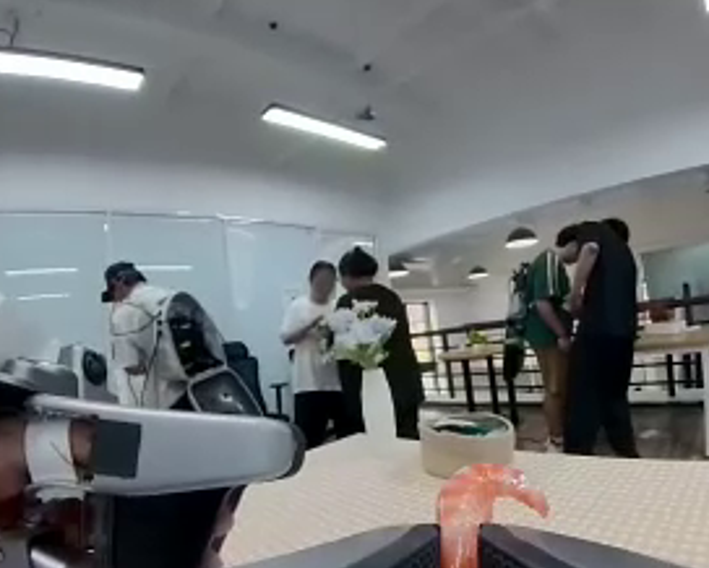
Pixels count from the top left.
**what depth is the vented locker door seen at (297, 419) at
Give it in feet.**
Vented locker door not visible.

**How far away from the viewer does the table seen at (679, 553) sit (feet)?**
0.9

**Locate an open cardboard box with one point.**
Not found.

